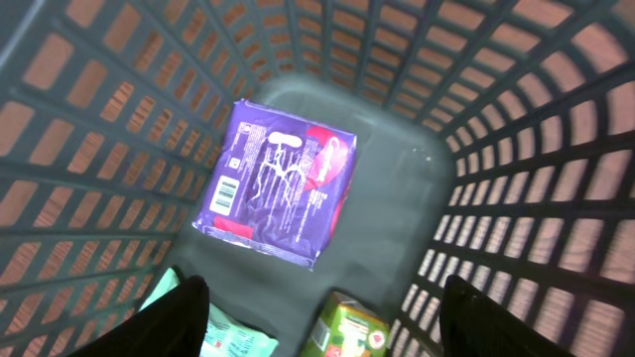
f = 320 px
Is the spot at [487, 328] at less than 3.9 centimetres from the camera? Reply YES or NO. NO
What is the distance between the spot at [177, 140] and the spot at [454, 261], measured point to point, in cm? 24.0
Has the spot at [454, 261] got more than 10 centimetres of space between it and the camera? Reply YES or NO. YES
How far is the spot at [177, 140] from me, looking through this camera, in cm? 25.7
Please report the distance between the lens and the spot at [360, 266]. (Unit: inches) 12.9
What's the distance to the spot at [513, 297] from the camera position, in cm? 17.2
